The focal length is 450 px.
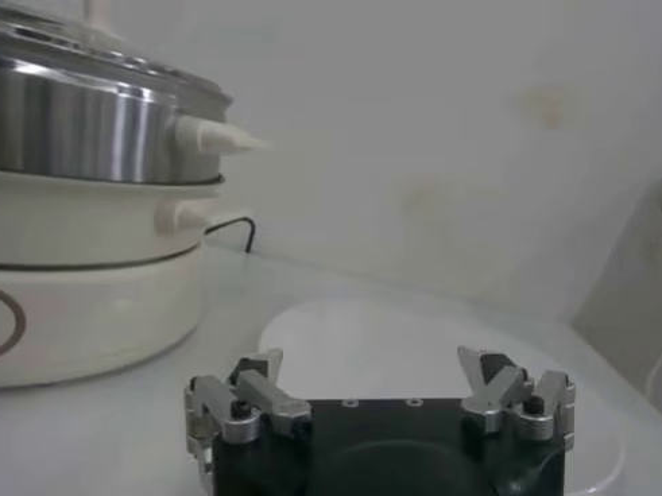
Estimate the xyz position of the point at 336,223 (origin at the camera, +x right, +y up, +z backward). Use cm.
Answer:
(1.0, 4.0, -72.9)

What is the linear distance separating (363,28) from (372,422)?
65.1 centimetres

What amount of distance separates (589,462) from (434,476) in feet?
0.85

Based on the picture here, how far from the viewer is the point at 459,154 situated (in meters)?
0.69

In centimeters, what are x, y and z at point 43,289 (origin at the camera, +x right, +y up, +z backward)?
(-17.7, -2.5, -28.0)

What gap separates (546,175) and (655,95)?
7.65 inches

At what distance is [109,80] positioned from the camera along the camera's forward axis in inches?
10.97

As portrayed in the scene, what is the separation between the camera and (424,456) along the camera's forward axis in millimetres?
131

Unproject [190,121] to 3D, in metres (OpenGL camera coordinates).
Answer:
(-0.099, 0.089, -0.319)

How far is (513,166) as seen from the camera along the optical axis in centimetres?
68.5

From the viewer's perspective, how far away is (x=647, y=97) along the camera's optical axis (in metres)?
0.65

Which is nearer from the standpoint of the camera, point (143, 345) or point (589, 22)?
point (143, 345)

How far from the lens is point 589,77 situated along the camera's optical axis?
2.132 ft

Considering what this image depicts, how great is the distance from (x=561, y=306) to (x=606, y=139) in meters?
0.27

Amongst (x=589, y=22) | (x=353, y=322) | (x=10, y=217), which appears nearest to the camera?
(x=10, y=217)

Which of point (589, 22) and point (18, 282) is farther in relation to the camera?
point (589, 22)

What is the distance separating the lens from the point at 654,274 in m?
0.69

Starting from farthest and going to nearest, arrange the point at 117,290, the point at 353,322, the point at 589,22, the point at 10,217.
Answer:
the point at 589,22 → the point at 353,322 → the point at 117,290 → the point at 10,217

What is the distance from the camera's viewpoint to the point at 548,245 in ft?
2.29

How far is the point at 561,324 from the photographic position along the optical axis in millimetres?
697

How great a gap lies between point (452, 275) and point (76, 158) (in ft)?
1.90

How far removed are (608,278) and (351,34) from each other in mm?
561

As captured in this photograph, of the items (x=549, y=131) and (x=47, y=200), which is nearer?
(x=47, y=200)
